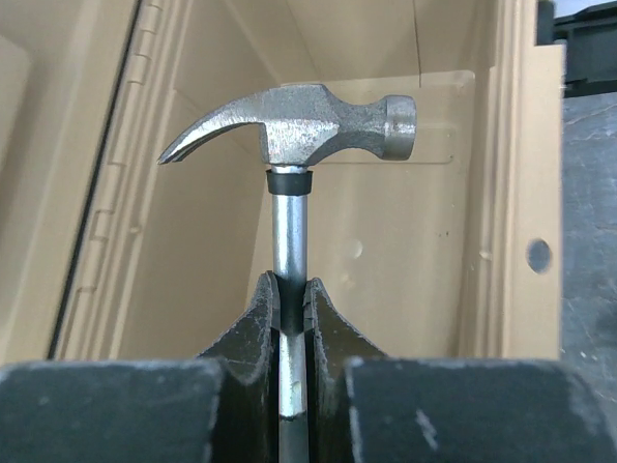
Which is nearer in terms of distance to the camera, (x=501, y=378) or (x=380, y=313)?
(x=501, y=378)

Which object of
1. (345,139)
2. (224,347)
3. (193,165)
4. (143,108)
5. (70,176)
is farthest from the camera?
(193,165)

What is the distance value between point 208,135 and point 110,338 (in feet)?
0.568

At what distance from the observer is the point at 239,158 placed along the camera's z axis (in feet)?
1.185

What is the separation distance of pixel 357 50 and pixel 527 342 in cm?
29.6

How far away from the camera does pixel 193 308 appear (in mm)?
308

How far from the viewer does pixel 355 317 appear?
0.357 meters

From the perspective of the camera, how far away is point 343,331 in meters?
0.094

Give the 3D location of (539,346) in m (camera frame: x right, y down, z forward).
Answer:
(0.094, 0.047, 0.165)

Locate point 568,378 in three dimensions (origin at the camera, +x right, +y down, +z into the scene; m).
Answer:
(0.022, 0.012, 0.034)

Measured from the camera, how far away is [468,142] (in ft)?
1.212

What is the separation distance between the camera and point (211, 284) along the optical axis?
12.95 inches

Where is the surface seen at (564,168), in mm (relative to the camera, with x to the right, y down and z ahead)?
(214, -53, 341)

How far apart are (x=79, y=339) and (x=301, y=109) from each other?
0.199 metres

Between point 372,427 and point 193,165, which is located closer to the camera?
point 372,427

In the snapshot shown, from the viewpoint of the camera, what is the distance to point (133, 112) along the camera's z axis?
25.8 cm

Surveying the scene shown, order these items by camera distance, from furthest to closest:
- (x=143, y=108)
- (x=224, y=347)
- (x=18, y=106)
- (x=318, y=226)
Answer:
(x=318, y=226), (x=143, y=108), (x=18, y=106), (x=224, y=347)

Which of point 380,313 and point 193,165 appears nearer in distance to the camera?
point 193,165

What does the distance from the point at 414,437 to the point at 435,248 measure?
340mm

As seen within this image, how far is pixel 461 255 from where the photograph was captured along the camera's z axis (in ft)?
1.143

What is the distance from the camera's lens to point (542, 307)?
0.169m

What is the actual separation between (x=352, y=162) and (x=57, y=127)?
0.818 ft
